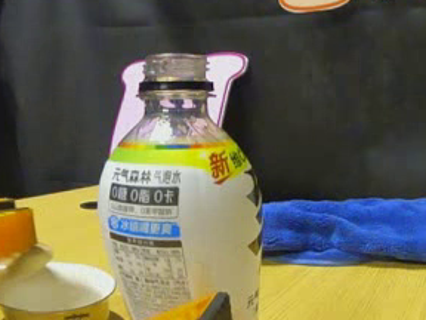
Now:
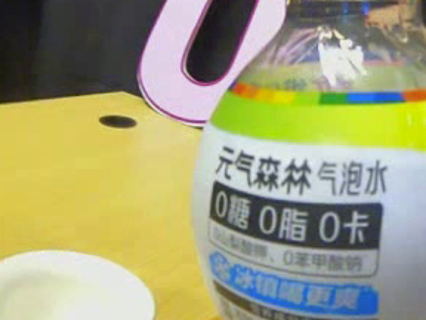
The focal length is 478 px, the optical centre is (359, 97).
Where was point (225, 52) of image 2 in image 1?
hidden
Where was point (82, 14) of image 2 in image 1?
[51, 119]
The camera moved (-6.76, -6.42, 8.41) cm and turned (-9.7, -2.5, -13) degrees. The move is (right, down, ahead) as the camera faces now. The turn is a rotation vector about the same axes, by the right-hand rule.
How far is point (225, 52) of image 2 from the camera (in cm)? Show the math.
Match in image 1: hidden, so can't triangulate
Depth ≈ 81.2 cm
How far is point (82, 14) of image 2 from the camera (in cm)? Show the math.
Match in image 1: (51, 119)
Lens distortion: too large to triangulate
Depth ≈ 93.4 cm
